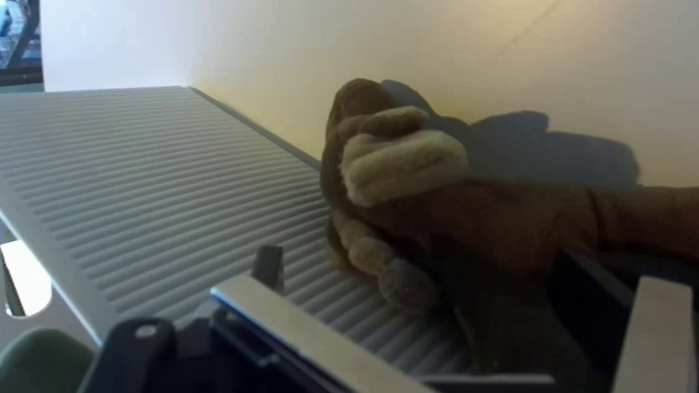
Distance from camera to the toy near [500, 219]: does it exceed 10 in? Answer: nope
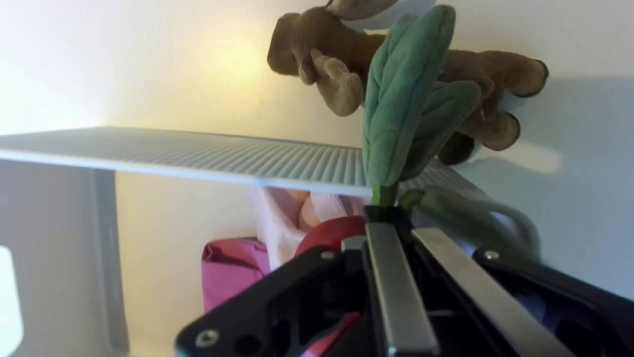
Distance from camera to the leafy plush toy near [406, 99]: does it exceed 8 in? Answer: nope
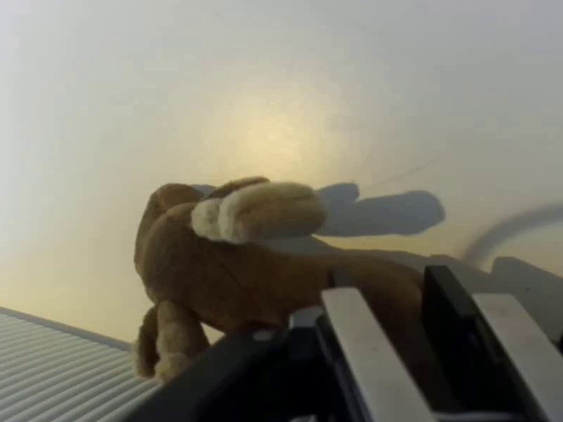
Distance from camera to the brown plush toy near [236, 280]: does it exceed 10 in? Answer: nope
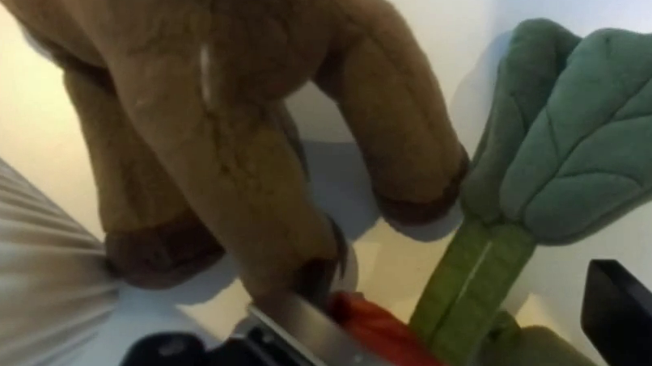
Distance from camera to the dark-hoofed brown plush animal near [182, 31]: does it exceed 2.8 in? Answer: yep
